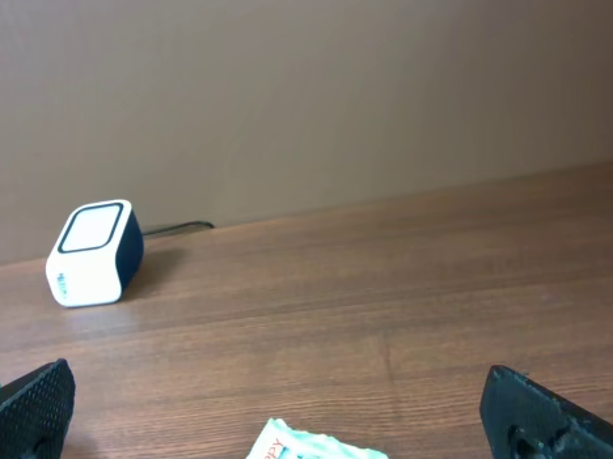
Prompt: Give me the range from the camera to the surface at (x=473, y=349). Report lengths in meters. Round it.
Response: 0.34

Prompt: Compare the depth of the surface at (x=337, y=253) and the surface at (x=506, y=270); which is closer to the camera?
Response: surface at (x=506, y=270)

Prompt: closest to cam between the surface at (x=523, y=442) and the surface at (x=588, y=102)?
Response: surface at (x=523, y=442)

